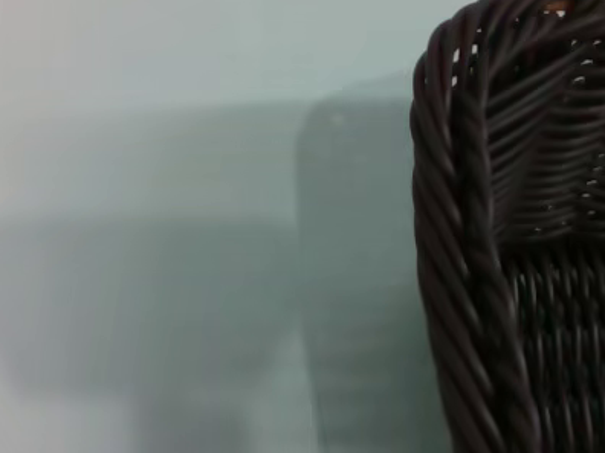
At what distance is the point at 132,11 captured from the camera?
0.337m

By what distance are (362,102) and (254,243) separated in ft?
0.227

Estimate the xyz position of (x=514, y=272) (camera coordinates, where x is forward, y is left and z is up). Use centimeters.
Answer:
(29.2, -6.7, -1.4)

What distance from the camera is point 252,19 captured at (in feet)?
1.128

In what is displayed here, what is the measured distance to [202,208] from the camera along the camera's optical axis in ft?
1.017

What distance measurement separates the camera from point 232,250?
30.5 centimetres

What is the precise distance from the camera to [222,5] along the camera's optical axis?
34.4 centimetres

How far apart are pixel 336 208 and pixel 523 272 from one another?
6.6cm

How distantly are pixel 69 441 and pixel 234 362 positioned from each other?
5.4 centimetres

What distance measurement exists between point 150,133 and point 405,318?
0.106m

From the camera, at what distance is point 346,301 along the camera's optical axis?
11.97 inches

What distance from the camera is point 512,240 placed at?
0.296 m

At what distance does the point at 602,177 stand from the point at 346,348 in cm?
9.5

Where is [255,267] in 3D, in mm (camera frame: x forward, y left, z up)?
(304, 15, -14)

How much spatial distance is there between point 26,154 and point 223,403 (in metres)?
0.105

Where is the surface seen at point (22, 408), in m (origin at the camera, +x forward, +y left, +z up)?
(0.273, 0.082, -0.054)

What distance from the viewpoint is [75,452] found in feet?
0.887

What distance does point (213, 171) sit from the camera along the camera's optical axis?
0.316 metres
